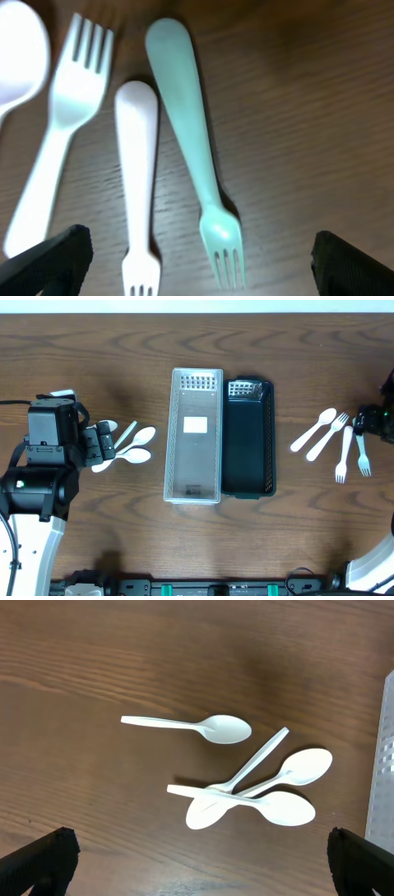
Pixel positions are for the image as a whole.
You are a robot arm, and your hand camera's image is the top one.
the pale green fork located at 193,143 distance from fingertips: 6.6 centimeters.
